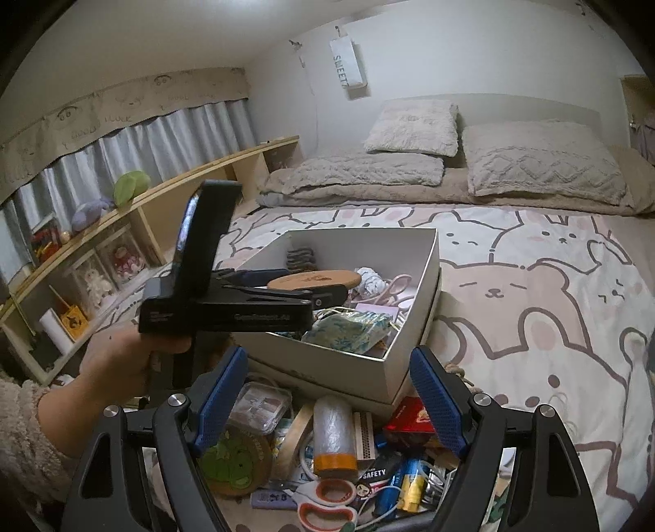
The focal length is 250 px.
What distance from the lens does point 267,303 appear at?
0.154m

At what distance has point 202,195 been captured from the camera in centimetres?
14.1

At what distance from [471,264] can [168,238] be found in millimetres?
1204

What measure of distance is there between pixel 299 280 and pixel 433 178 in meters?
0.749

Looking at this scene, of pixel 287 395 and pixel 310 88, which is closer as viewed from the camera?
pixel 287 395

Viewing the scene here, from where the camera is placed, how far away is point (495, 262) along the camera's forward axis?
1.431ft

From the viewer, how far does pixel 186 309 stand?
143 mm

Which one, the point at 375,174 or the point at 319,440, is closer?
the point at 319,440

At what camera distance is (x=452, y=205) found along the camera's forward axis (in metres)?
0.741

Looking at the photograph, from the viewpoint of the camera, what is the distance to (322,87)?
1.094 metres

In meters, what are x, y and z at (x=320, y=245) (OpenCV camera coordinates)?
(-0.020, -0.071, 0.497)

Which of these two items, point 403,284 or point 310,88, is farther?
point 310,88

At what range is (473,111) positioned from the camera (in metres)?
0.830

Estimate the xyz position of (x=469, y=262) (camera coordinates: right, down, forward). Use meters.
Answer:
(0.288, -0.040, 0.468)

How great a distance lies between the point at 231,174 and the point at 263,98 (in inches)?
22.58

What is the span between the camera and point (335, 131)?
124.2 cm

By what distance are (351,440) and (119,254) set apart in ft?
3.355
